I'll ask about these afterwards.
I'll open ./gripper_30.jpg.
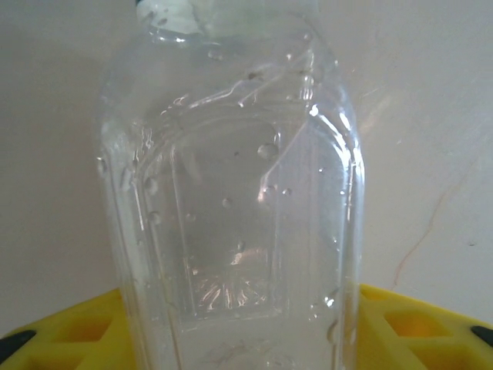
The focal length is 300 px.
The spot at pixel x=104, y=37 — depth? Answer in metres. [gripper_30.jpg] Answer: The spot at pixel x=104, y=37 sits 0.092 m from the camera.
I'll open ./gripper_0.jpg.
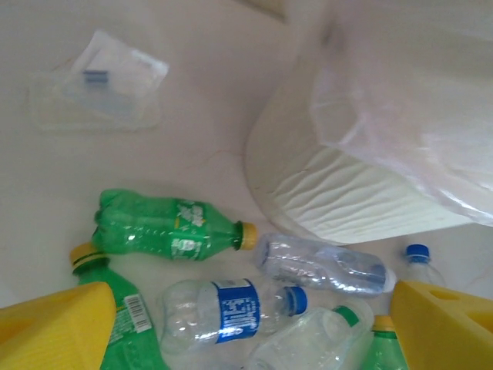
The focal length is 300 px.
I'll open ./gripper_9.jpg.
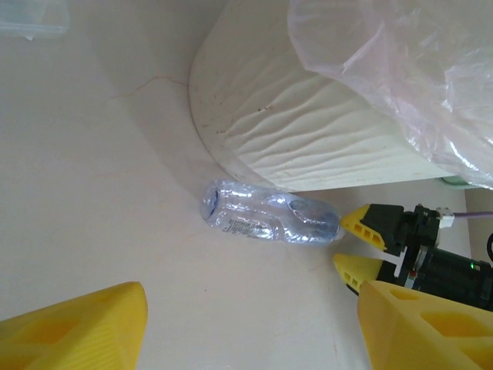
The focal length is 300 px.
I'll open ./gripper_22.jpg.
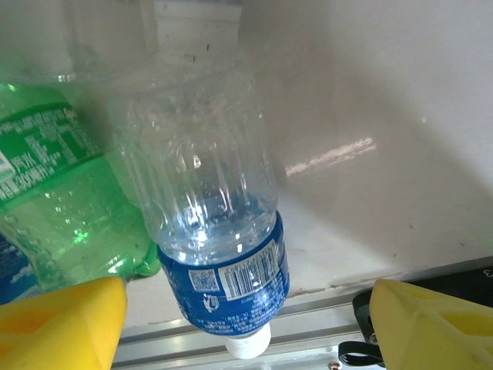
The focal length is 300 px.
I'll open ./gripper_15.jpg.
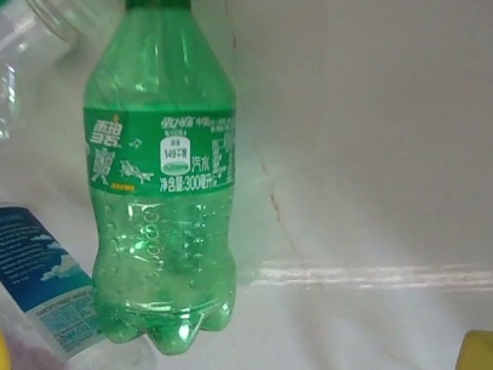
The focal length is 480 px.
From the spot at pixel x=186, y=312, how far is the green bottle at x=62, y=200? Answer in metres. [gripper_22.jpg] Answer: Taking depth into account, the spot at pixel x=186, y=312 and the green bottle at x=62, y=200 are 0.077 m apart.
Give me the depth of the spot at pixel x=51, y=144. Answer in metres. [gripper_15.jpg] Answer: The spot at pixel x=51, y=144 sits 0.245 m from the camera.
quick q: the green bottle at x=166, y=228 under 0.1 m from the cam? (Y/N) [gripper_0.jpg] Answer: N.
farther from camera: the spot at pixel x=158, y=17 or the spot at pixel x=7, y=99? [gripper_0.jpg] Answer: Of the spot at pixel x=158, y=17 and the spot at pixel x=7, y=99, the more distant from the viewpoint is the spot at pixel x=158, y=17.
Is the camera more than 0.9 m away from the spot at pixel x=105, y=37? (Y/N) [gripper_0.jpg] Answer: N.
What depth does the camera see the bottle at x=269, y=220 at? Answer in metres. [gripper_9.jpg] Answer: The bottle at x=269, y=220 has a depth from the camera of 0.307 m.
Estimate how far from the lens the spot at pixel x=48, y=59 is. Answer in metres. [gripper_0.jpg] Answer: The picture puts the spot at pixel x=48, y=59 at a depth of 0.352 m.
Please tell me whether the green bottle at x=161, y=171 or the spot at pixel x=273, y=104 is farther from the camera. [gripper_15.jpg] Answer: Given the green bottle at x=161, y=171 and the spot at pixel x=273, y=104, the farther one from the lens is the spot at pixel x=273, y=104.
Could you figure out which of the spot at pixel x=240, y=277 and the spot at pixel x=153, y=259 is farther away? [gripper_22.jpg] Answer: Of the spot at pixel x=240, y=277 and the spot at pixel x=153, y=259, the one farther from the camera is the spot at pixel x=153, y=259.
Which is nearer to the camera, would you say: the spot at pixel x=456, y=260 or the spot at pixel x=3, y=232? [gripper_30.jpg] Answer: The spot at pixel x=456, y=260 and the spot at pixel x=3, y=232 differ in depth, and the closer of them is the spot at pixel x=3, y=232.
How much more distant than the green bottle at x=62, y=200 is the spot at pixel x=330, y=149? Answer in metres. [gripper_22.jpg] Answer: Behind the green bottle at x=62, y=200, at a greater camera distance, sits the spot at pixel x=330, y=149, by 0.024 m.
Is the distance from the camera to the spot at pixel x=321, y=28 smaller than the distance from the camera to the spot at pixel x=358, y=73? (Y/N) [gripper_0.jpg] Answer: N.
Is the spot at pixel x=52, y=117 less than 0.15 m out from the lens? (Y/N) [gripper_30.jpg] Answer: Y.
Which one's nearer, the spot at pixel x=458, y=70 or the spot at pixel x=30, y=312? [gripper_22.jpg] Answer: The spot at pixel x=458, y=70 and the spot at pixel x=30, y=312 differ in depth, and the closer of them is the spot at pixel x=30, y=312.
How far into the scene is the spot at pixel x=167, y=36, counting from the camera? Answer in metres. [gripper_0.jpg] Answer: Judging by eye, the spot at pixel x=167, y=36 is 0.433 m from the camera.
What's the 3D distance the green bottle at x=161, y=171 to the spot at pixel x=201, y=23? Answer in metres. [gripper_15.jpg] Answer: The spot at pixel x=201, y=23 lies at a distance from the green bottle at x=161, y=171 of about 0.081 m.
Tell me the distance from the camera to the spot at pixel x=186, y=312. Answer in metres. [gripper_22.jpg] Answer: The camera depth at the spot at pixel x=186, y=312 is 0.144 m.
